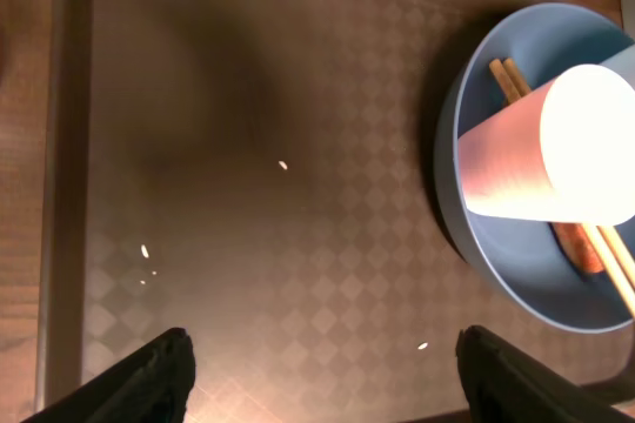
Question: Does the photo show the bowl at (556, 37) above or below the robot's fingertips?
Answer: above

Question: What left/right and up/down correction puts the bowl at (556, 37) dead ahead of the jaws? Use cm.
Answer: right: 16; up: 7

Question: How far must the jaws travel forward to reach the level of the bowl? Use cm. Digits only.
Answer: 21

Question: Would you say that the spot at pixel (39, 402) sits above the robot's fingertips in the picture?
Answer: no

